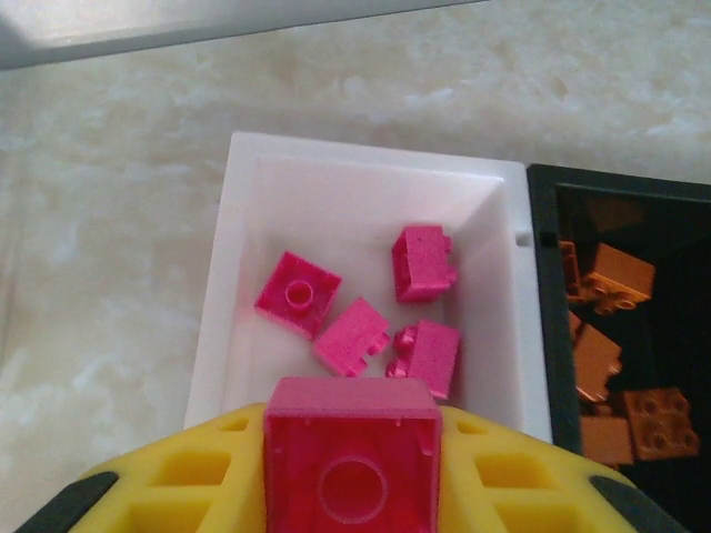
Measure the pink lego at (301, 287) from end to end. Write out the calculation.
Physical size ≈ 3.2 cm
Edges: (283, 324), (313, 265)
Size in the image = √((313 − 283)² + (324 − 265)²) = 66 px
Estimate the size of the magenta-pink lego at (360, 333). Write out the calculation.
Physical size ≈ 3.2 cm
Edges: (328, 366), (379, 315)
Size in the image = √((379 − 328)² + (366 − 315)²) = 72 px
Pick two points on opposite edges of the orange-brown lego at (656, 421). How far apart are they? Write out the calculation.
Physical size ≈ 3.2 cm
Edges: (653, 388), (660, 458)
Size in the image = √((660 − 653)² + (458 − 388)²) = 70 px
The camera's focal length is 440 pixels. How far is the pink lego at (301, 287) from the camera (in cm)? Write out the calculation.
Depth = focal length × physical size / size in the image = 440 × 3.2 / 66 = 21.3 cm
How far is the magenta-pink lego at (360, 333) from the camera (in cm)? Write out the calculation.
Depth = focal length × physical size / size in the image = 440 × 3.2 / 72 = 19.6 cm
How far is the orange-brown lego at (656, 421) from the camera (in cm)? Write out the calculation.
Depth = focal length × physical size / size in the image = 440 × 3.2 / 70 = 20.1 cm
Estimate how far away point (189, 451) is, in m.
0.071
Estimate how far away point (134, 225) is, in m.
0.233
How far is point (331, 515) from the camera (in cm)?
7.5
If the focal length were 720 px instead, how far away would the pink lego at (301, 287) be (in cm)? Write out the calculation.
Depth = focal length × physical size / size in the image = 720 × 3.2 / 66 = 34.9 cm
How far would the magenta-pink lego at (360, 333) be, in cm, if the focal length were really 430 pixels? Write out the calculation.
Depth = focal length × physical size / size in the image = 430 × 3.2 / 72 = 19.1 cm
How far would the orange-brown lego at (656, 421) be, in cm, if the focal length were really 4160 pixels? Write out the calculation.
Depth = focal length × physical size / size in the image = 4160 × 3.2 / 70 = 190.2 cm
